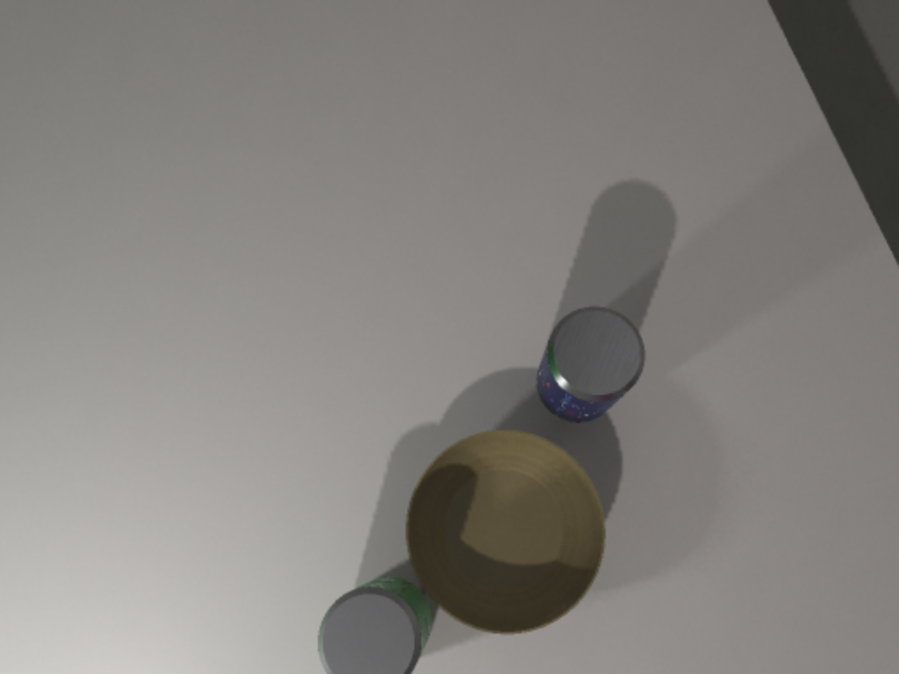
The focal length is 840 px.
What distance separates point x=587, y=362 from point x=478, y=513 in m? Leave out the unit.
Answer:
0.168
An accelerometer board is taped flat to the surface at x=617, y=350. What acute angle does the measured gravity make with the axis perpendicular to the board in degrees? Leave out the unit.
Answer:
0
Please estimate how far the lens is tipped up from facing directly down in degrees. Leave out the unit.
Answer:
13
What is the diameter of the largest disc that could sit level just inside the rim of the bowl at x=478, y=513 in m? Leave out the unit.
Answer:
0.141
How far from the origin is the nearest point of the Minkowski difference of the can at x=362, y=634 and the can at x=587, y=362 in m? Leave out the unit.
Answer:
0.172
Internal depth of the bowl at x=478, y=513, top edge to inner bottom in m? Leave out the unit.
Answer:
0.047
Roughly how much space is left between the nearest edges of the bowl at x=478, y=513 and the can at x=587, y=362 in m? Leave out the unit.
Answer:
0.026
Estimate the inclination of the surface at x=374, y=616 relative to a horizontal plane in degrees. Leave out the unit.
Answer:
0
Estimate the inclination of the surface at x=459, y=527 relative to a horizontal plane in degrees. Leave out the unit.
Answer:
0
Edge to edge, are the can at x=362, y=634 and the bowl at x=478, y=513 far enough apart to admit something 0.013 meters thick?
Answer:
No
